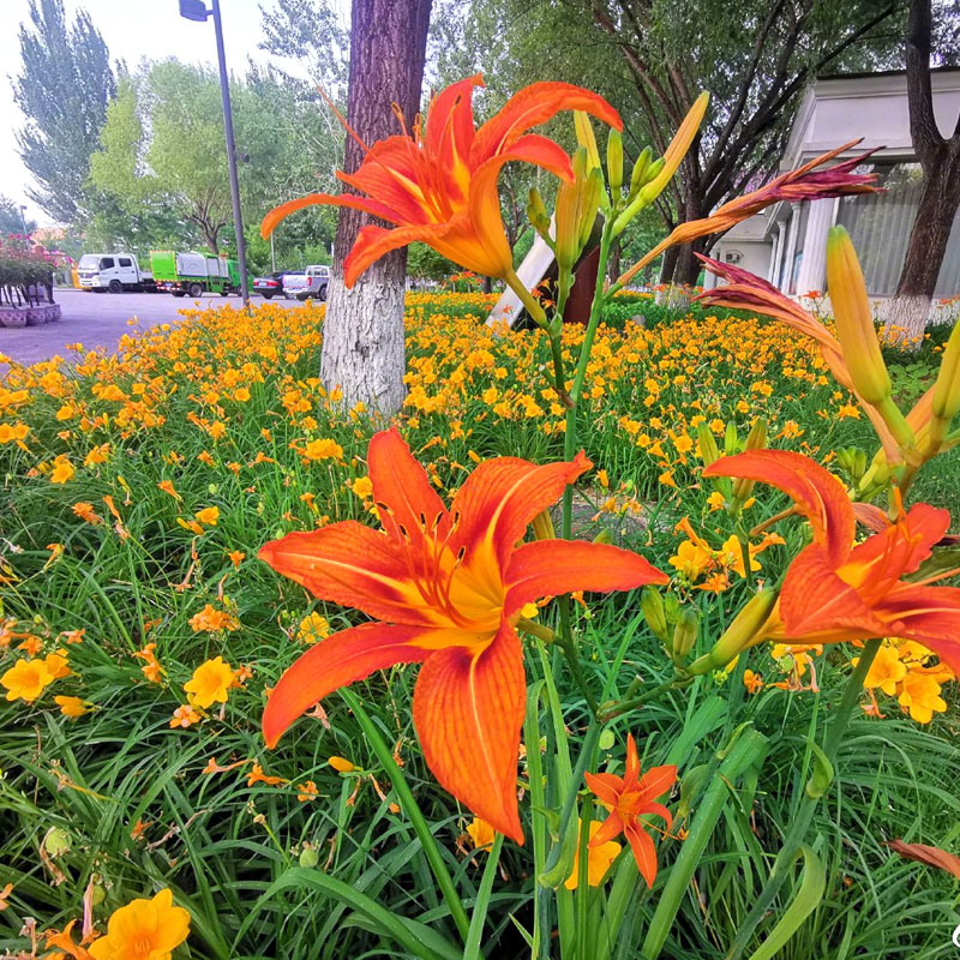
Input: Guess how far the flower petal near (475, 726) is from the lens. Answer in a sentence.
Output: The flower petal near (475, 726) lies at roughly 20.5 cm from the camera.
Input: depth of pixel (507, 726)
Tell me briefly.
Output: Pixel (507, 726) sits 20.2 cm from the camera.
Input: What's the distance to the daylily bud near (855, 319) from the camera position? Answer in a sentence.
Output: The photo places the daylily bud near (855, 319) at a depth of 22.4 cm.
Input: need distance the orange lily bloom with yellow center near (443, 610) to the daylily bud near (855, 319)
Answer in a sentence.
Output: The orange lily bloom with yellow center near (443, 610) and the daylily bud near (855, 319) are 16.6 cm apart.
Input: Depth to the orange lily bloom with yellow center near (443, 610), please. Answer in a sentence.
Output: The distance from the camera to the orange lily bloom with yellow center near (443, 610) comes out to 25.4 cm.
